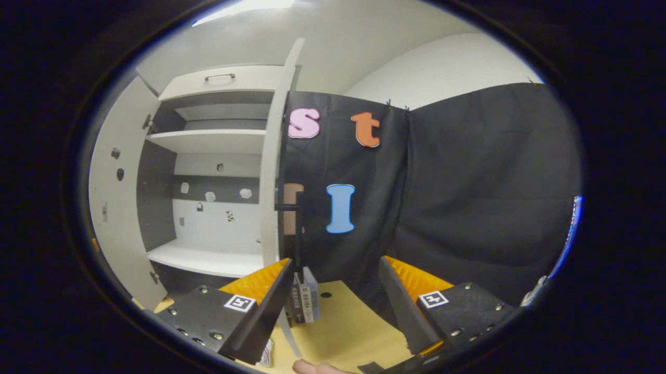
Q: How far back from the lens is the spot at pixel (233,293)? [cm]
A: 7.4 cm
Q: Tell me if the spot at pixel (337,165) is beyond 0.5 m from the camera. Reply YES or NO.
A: YES
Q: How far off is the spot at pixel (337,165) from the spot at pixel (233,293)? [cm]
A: 90.5 cm
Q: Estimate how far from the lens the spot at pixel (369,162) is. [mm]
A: 984 mm
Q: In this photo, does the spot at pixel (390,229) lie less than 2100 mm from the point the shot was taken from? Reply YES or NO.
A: YES
